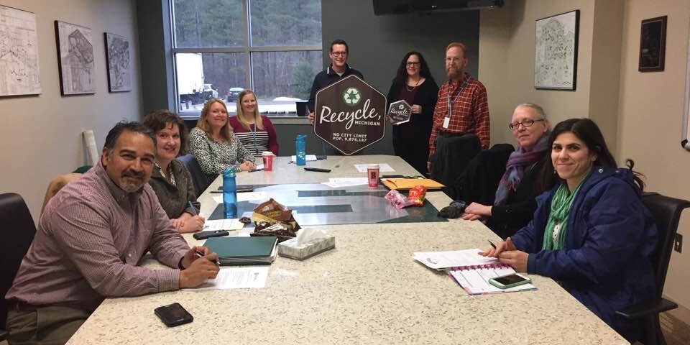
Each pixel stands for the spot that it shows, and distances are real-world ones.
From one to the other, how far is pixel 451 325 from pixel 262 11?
213 inches

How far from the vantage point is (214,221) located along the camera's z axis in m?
2.25

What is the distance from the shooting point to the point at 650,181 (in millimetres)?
3135

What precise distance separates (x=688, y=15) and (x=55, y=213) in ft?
10.1

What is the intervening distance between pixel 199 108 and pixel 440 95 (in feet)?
11.1

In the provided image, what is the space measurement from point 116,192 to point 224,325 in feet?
2.07

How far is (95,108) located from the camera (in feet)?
15.6

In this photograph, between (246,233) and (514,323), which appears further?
(246,233)

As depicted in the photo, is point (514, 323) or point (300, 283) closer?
point (514, 323)

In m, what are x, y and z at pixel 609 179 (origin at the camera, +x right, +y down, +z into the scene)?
(0.85, 0.02, 1.67)

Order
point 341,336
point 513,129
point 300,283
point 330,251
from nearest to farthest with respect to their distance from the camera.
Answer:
1. point 341,336
2. point 300,283
3. point 330,251
4. point 513,129

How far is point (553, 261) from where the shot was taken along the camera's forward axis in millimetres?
1596

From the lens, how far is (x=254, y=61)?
6.18 meters

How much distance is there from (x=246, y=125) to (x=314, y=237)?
253 centimetres

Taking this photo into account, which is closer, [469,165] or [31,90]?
[469,165]

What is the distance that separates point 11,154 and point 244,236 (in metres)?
2.37

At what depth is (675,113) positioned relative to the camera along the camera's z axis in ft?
9.48

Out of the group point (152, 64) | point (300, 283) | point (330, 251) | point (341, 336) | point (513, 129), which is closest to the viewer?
point (341, 336)

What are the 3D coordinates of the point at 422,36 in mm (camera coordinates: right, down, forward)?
(843, -1472, 5648)

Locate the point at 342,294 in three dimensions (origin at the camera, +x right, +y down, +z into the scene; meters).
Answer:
(-0.01, 0.34, 1.44)

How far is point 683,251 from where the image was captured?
2.92m

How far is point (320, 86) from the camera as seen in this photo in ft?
15.2

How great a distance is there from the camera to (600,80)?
3.47 metres
